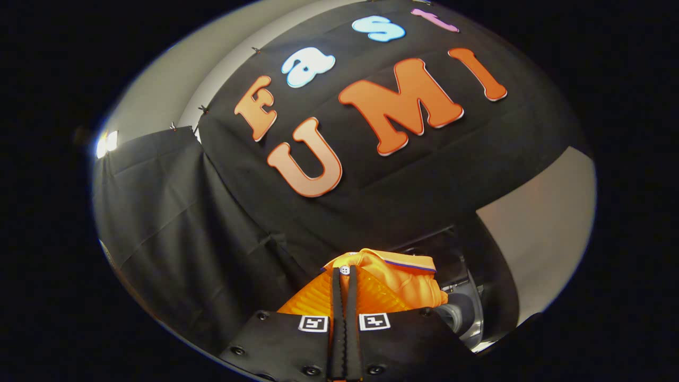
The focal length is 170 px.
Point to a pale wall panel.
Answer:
[536,233]

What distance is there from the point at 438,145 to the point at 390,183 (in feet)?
0.817

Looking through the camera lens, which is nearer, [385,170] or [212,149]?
[385,170]

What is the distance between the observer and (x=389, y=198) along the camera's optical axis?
0.671 meters

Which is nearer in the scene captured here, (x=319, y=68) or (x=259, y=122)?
(x=319, y=68)

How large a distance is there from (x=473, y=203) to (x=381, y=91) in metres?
0.622

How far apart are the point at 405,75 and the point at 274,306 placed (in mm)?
1240

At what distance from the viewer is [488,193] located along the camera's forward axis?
21.24 inches

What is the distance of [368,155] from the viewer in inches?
24.42

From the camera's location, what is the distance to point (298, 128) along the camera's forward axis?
2.095 feet

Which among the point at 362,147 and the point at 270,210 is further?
the point at 270,210

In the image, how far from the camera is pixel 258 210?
0.795 metres

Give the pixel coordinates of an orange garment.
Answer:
(403, 281)

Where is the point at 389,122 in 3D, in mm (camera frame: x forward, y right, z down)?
(548, 159, -305)

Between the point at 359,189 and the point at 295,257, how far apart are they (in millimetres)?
520

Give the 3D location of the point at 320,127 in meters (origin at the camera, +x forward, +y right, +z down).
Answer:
(0.617, -0.093, -0.312)

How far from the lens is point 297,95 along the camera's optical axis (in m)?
0.579

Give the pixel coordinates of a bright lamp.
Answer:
(110,141)

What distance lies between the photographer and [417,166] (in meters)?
0.589

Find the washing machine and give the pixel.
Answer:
(467, 313)

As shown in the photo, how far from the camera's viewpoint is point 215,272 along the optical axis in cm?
53.4
